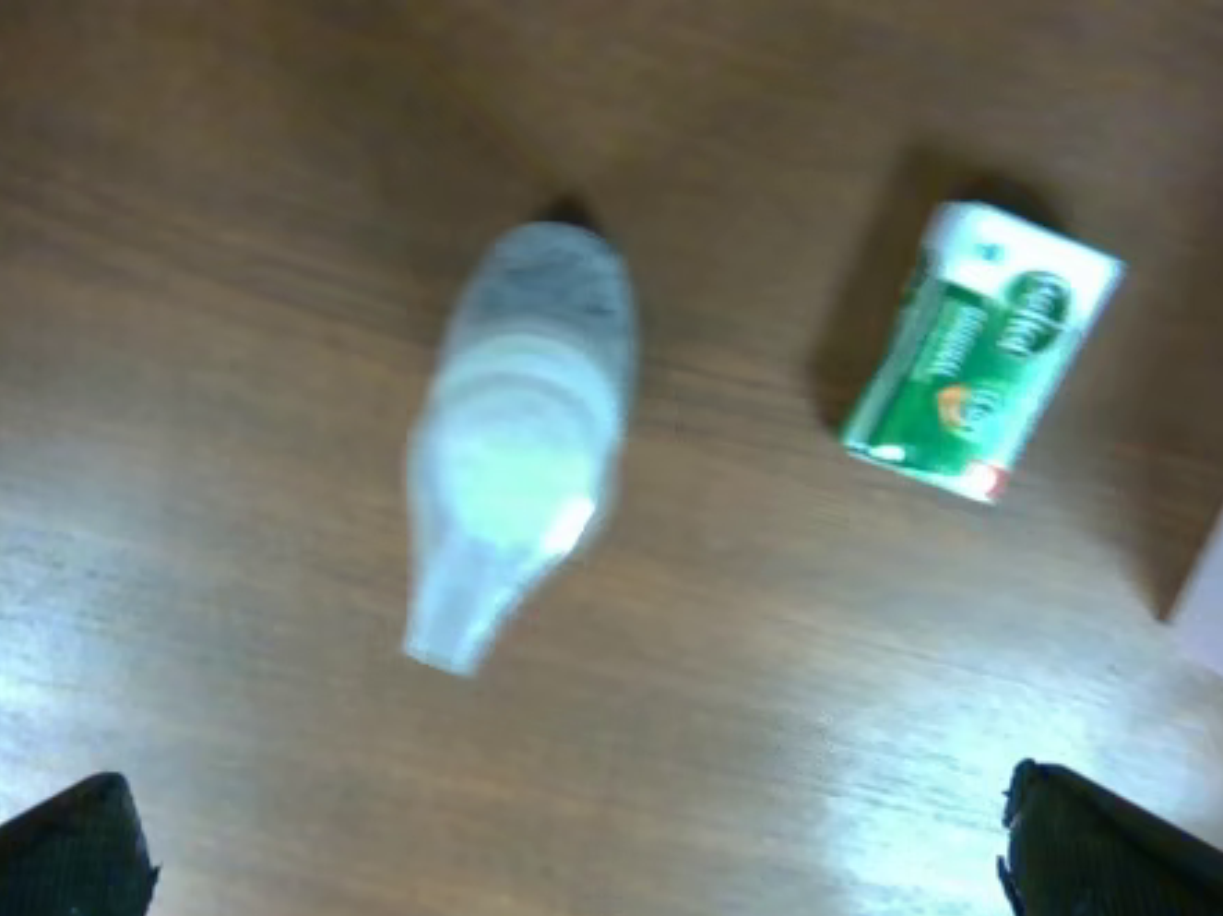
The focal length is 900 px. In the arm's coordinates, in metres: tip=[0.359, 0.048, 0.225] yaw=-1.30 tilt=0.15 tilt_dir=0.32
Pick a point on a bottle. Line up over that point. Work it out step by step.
Bottle: at (518, 430)
Where the gripper would land: (590, 395)
Error right in the image ≈ -0.012 m
Error up in the image ≈ 0.024 m, ignoring height (the point only appears below the landing spot because of the viewpoint)
Image right, in the arm's axes = (cos(yaw), sin(yaw)) = (cos(-1.30), sin(-1.30)) = (0.267, -0.964)
Image up, in the arm's axes = (-sin(yaw), cos(yaw)) = (0.964, 0.267)
Move = error right × image right + error up × image up = -0.012 × (0.267, -0.964) + 0.024 × (0.964, 0.267) = (0.020, 0.018) m
Goal = tip + move = (0.359, 0.048) + (0.020, 0.018) = (0.379, 0.066) m
Length of the move = √(0.020² + 0.018²) = 0.027 m
Lined up already (within 0.02 m)? 0.027 ≥ 0.02, so no
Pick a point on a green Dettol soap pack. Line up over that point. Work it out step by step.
Green Dettol soap pack: at (1011, 286)
Where the gripper would land: (590, 395)
Error right in the image ≈ 0.132 m
Error up in the image ≈ 0.042 m
Image right, in the arm's axes = (cos(yaw), sin(yaw)) = (cos(-1.30), sin(-1.30)) = (0.267, -0.964)
Image up, in the arm's axes = (-sin(yaw), cos(yaw)) = (0.964, 0.267)
Move = error right × image right + error up × image up = 0.132 × (0.267, -0.964) + 0.042 × (0.964, 0.267) = (0.076, -0.116) m
Goal = tip + move = (0.359, 0.048) + (0.076, -0.116) = (0.435, -0.068) m
Length of the move = √(0.076² + (-0.116)²) = 0.139 m
Lined up already (within 0.02 m)? 0.139 ≥ 0.02, so no
